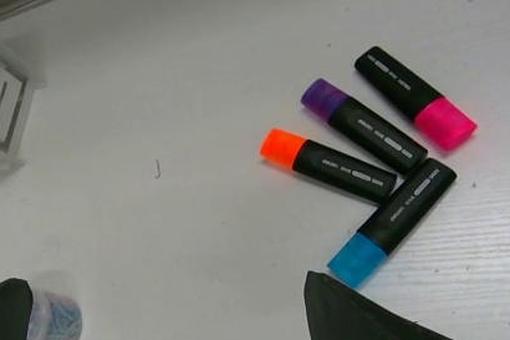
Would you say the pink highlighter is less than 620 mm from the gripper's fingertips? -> yes
